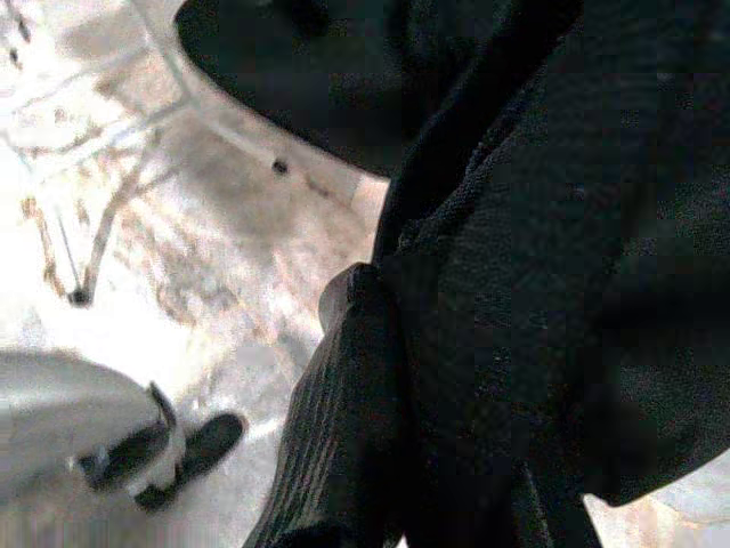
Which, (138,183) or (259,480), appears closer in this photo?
(259,480)

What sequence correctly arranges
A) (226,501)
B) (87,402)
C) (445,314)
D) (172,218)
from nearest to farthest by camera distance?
(445,314), (87,402), (226,501), (172,218)

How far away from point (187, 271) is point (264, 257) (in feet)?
0.499

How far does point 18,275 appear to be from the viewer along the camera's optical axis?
898 mm

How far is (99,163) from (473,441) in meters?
1.169

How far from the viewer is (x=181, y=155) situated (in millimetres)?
1019

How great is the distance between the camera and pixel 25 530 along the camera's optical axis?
72.8 centimetres

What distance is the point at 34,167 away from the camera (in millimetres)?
1004

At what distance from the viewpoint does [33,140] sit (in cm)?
104.1

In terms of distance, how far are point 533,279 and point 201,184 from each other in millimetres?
1021

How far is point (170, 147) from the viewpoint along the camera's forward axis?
1.031 meters

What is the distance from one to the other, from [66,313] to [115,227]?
19.4 cm

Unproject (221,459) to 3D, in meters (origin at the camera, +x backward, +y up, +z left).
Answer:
(-0.744, -0.313, 0.241)

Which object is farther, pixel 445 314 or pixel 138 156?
pixel 138 156

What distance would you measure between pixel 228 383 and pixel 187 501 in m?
0.194

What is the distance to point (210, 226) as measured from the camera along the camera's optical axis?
936mm

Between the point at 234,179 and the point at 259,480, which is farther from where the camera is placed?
the point at 234,179

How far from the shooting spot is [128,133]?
1.029m

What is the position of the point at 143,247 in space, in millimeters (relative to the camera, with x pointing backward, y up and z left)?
(-920, 44, 458)

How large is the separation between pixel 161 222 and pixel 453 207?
974mm

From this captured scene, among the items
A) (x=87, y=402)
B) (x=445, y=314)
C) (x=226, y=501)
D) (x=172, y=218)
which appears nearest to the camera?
(x=445, y=314)

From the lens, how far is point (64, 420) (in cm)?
34.8

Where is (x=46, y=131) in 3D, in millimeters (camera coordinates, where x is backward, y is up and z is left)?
(-1053, 319, 754)
